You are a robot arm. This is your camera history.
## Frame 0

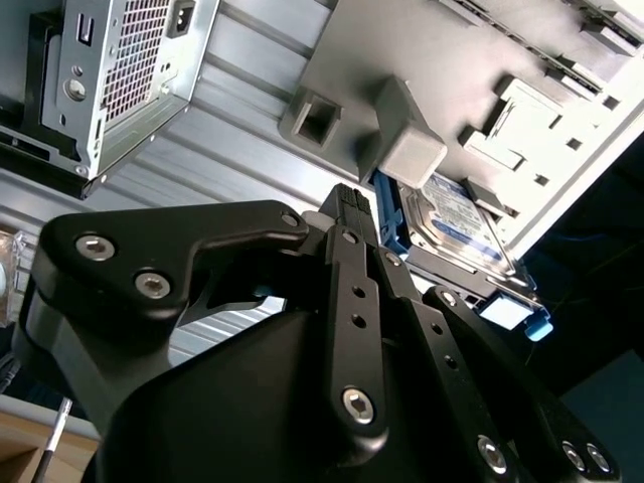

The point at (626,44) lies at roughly 0.277 meters from the camera.
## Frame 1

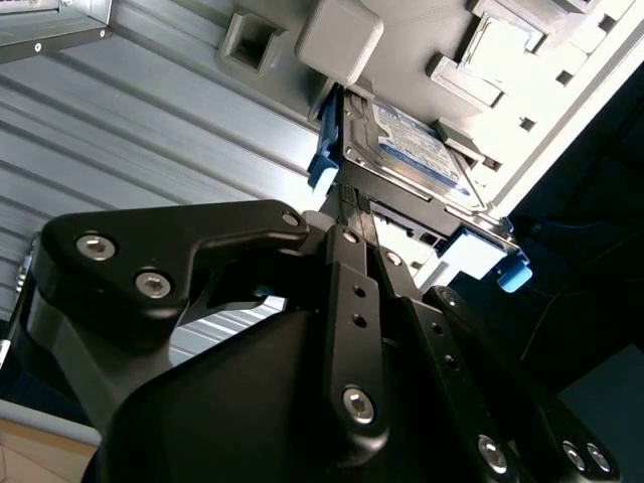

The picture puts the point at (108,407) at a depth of 0.063 meters.
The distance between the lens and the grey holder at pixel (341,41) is 0.160 meters.
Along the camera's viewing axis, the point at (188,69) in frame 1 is 0.307 meters out.
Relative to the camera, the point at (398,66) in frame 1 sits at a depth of 0.292 meters.
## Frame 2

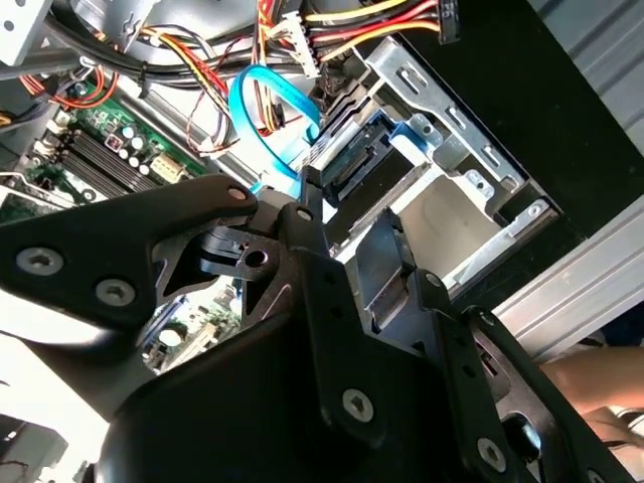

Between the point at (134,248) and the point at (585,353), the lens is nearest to the point at (134,248).
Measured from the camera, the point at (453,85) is 0.143 meters away.
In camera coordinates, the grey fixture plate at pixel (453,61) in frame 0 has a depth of 0.313 meters.
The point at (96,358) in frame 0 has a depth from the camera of 0.066 meters.
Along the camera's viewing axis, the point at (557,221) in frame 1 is 1.208 meters out.
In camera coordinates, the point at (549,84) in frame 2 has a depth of 0.143 meters.
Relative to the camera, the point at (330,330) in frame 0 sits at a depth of 0.079 meters.
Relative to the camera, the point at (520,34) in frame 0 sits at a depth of 0.299 meters.
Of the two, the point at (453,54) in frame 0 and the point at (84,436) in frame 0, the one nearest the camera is the point at (453,54) in frame 0.
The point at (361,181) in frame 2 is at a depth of 0.181 meters.
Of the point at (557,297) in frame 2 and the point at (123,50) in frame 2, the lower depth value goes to the point at (123,50) in frame 2.
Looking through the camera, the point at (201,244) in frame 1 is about 0.087 meters away.
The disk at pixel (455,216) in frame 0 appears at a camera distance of 0.290 meters.
